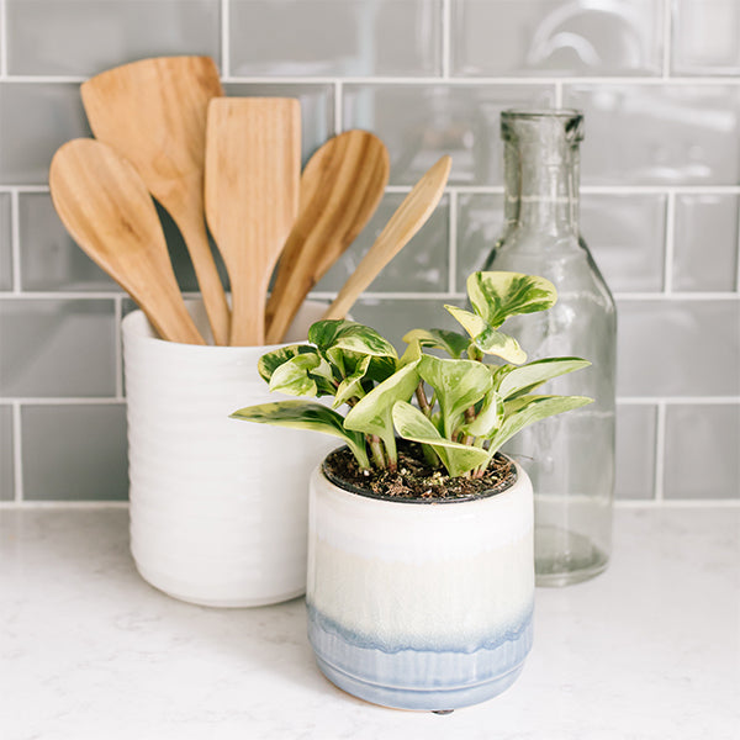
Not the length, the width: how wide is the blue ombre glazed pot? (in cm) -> 10.9 centimeters
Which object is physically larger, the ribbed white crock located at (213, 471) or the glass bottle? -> the glass bottle
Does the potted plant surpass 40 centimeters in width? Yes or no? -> no
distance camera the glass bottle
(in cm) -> 88.7 centimeters
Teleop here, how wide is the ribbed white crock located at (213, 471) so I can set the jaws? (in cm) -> 11.3 centimeters
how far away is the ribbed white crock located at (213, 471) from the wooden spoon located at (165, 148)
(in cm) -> 20.5 centimeters
